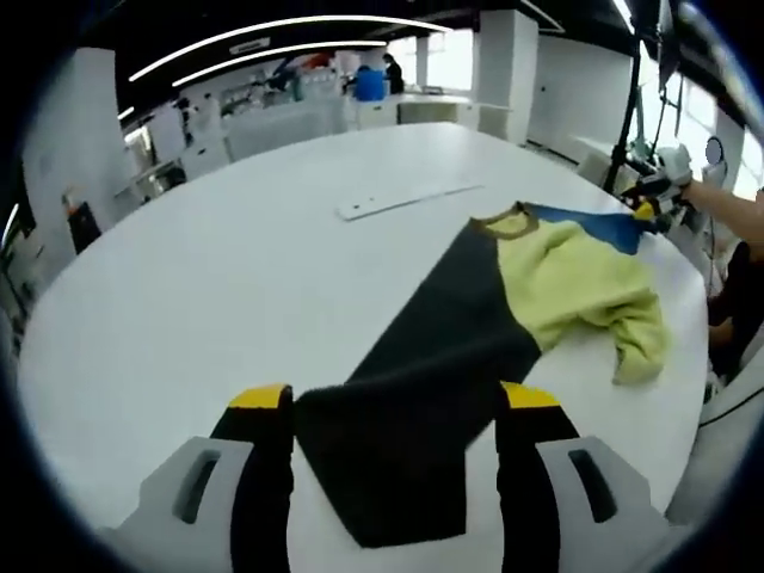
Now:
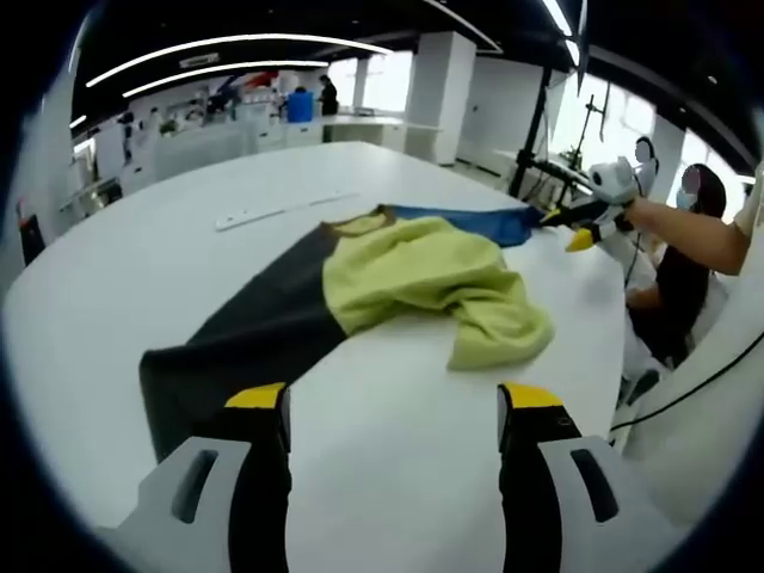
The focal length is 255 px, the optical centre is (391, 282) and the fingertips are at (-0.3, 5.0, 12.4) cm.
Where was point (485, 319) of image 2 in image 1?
[641, 339]
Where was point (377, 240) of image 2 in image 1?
[538, 246]
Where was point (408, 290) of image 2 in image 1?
[594, 310]
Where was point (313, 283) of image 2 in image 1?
[496, 295]
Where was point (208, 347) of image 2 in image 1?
[398, 385]
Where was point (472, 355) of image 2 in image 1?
[631, 371]
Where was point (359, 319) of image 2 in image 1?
[554, 338]
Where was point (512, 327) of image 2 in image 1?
[655, 345]
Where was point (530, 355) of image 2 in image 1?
[660, 368]
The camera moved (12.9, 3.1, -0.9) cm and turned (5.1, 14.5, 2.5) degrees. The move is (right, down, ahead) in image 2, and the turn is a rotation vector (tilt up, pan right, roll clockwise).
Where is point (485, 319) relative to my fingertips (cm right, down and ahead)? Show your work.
Same point in image 1: (641, 339)
Lens distortion: too large to triangulate
Estimated depth ≈ 22.5 cm
Right of the camera ≈ 8.7 cm
Down from the camera ≈ 3.5 cm
Offset = (right, down, depth) − fingertips = (8.7, 3.5, 22.5) − (-0.3, 5.0, 12.4) = (9.0, -1.5, 10.1) cm
Between the fingers? no
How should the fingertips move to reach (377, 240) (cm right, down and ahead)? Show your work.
Same point in image 1: (538, 246)
Lens distortion: too large to triangulate
Estimated depth ≈ 34.0 cm
Right of the camera = (x − centre x) × depth / focal length = (377 − 391) × 34.0 / 255 = -1.9 cm
Down from the camera = (y − centre y) × depth / focal length = (240 − 282) × 34.0 / 255 = -5.6 cm
Offset = (right, down, depth) − fingertips = (-1.9, -5.6, 34.0) − (-0.3, 5.0, 12.4) = (-1.6, -10.6, 21.6) cm
Between the fingers? no
